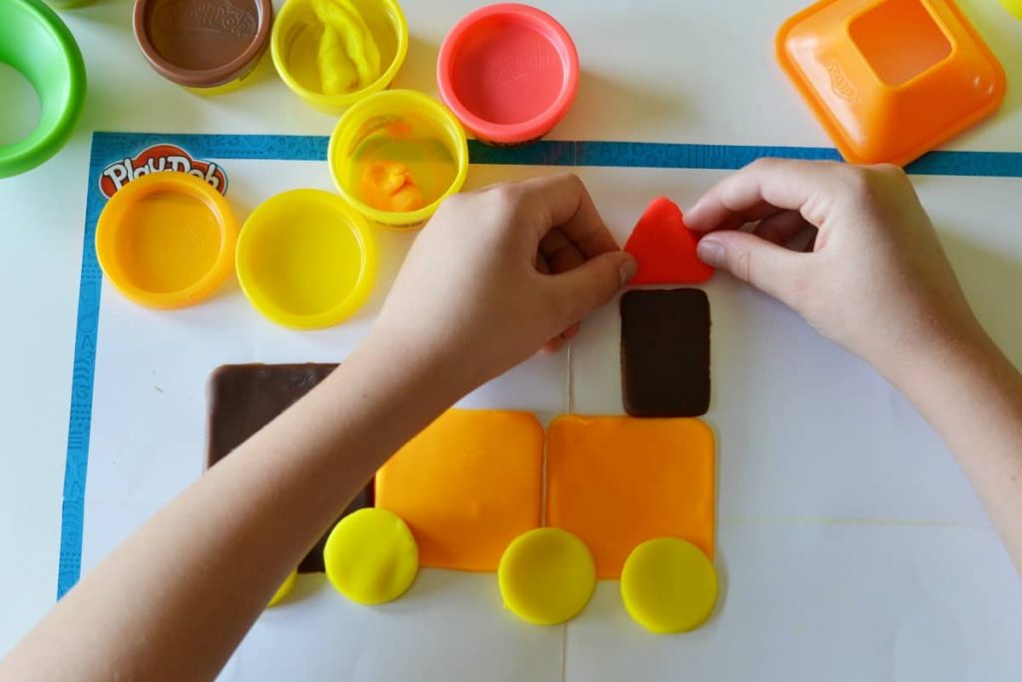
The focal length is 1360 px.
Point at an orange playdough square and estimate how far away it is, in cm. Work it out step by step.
Position in the image: (631, 483)
Opposite edges: (547, 477), (713, 490)
Apparent size = √((713 - 547)² + (490 - 477)²) = 167 px
True size ≈ 7.3 cm
Distance from the camera = focal length · true size / apparent size = 1360 · 7.3 / 167 = 59.4 cm
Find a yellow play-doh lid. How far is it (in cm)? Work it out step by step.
Position in the image: (167, 240)
Opposite edges: (96, 253), (238, 227)
Apparent size = √((238 - 96)² + (253 - 227)²) = 144 px
True size ≈ 6.6 cm
Distance from the camera = focal length · true size / apparent size = 1360 · 6.6 / 144 = 62.3 cm
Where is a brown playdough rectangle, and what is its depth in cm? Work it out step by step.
Position in the image: (259, 408)
Opposite edges: (236, 365), (321, 571)
Apparent size = √((321 - 236)² + (571 - 365)²) = 223 px
True size ≈ 10.0 cm
Distance from the camera = focal length · true size / apparent size = 1360 · 10.0 / 223 = 61.0 cm
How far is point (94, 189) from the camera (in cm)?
63.5
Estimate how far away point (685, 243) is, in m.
0.616
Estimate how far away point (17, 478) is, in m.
0.611
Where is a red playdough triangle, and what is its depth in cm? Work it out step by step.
Position in the image: (666, 248)
Opposite edges: (647, 208), (683, 284)
Apparent size = √((683 - 647)² + (284 - 208)²) = 84 px
True size ≈ 3.8 cm
Distance from the camera = focal length · true size / apparent size = 1360 · 3.8 / 84 = 61.5 cm
